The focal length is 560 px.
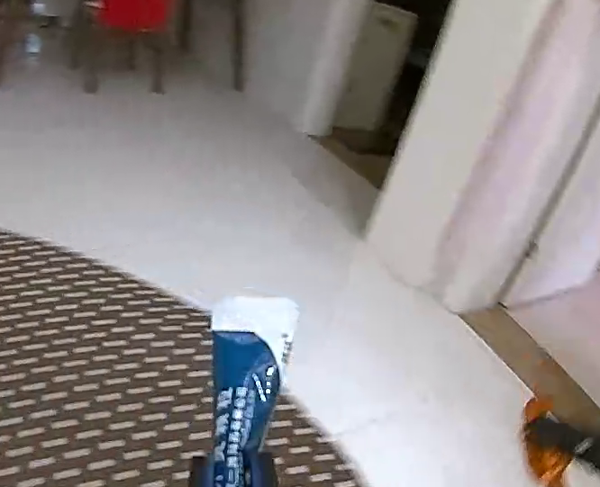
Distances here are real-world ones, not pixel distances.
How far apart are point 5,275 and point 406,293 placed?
173.0 cm

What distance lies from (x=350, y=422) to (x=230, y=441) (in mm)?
1266

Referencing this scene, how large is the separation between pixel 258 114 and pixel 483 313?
1732 millimetres

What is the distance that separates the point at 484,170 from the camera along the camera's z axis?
5.666 feet

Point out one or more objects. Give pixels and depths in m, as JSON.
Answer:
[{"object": "blue sachet", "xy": [246, 388], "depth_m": 0.117}, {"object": "desk", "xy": [60, 362], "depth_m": 0.247}]

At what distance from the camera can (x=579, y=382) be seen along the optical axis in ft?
6.046

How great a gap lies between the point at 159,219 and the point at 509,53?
4.117 feet

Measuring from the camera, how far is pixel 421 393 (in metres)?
1.488

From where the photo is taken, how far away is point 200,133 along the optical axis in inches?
102.20

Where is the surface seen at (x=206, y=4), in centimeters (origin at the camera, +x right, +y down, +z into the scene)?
(-58.8, -167.7, 357.6)

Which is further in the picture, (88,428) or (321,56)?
(321,56)

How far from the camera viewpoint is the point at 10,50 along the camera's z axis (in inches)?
121.89

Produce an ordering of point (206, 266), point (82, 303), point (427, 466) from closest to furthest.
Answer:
point (82, 303), point (427, 466), point (206, 266)

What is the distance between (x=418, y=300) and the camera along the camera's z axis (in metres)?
1.904

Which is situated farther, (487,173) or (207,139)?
(207,139)

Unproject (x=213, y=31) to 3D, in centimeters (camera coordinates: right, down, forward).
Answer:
(-54.2, -145.1, 355.2)

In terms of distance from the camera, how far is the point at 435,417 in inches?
55.98

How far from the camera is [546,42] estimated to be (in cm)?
149.5
